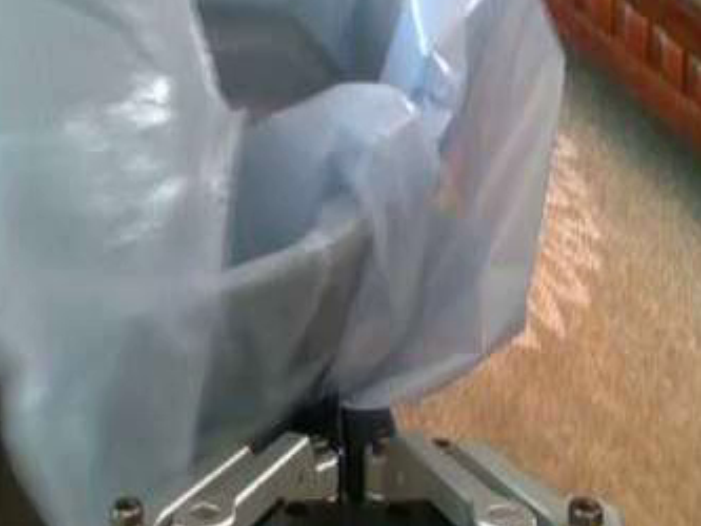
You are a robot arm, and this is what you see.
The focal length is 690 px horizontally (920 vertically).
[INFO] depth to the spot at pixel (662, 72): 682 mm
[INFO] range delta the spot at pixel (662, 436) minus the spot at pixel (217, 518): 452 mm
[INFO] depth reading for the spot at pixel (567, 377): 570 mm
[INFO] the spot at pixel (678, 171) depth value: 822 mm
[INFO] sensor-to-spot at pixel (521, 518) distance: 124 mm
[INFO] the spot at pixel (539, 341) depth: 584 mm
